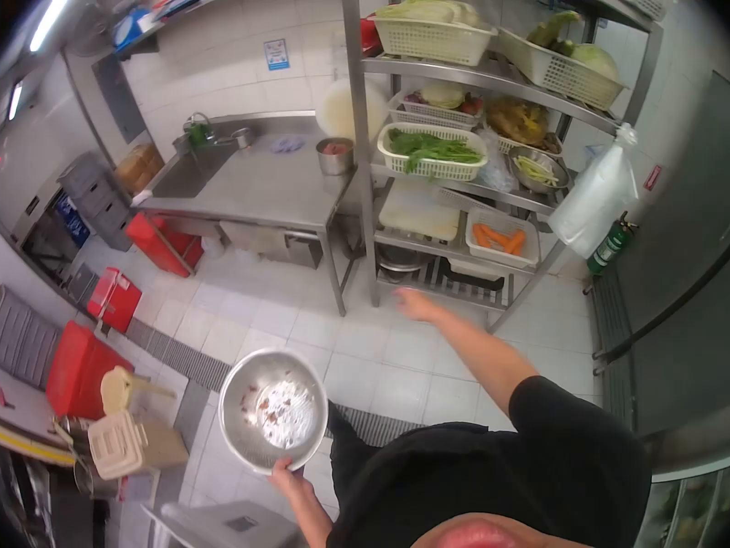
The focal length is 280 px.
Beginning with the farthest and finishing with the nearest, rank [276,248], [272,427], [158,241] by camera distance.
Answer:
[158,241] > [276,248] > [272,427]

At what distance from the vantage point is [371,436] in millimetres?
1251

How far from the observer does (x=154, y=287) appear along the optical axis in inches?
76.12

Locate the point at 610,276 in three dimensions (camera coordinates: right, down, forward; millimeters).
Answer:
(1776, 0, 1460)

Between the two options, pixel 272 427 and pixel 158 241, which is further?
pixel 158 241

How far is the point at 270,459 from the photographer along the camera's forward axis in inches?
20.34

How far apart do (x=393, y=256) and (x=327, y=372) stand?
87.4 centimetres

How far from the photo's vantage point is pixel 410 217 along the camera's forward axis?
1200mm

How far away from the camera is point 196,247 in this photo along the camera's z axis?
195.5cm

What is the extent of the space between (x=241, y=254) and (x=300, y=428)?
1.734 m

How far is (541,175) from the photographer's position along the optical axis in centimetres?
79.8

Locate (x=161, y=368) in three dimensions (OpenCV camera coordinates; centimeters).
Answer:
(-152.3, 68.4, 160.3)

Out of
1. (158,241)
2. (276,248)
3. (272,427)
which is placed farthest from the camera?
(158,241)

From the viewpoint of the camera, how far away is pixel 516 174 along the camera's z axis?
849 mm

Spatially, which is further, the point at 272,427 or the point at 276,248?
the point at 276,248

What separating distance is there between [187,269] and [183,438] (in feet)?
4.384

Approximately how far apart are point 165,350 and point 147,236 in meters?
0.875

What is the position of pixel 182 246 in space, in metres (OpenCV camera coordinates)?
(-1.393, -0.224, 1.822)

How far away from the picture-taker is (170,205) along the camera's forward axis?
130.4 centimetres

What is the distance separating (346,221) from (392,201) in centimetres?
78.5

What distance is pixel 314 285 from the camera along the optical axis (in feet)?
6.267

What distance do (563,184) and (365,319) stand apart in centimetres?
139.0
